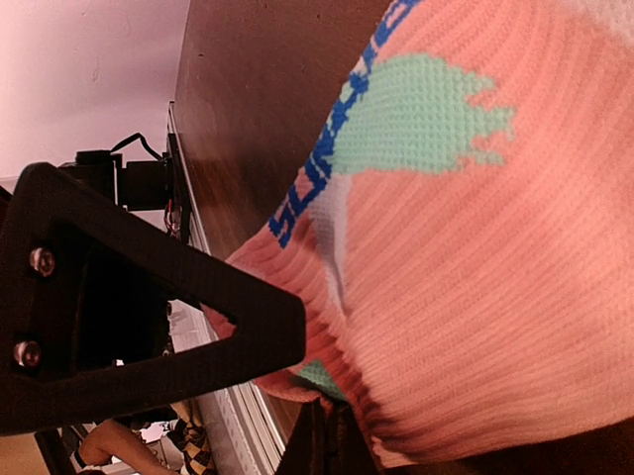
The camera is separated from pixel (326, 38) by 0.096 metres.
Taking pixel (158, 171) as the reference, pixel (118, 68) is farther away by 0.068 metres.
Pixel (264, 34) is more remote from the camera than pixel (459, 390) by 0.081 metres.
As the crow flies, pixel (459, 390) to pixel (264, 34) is 0.162 metres.
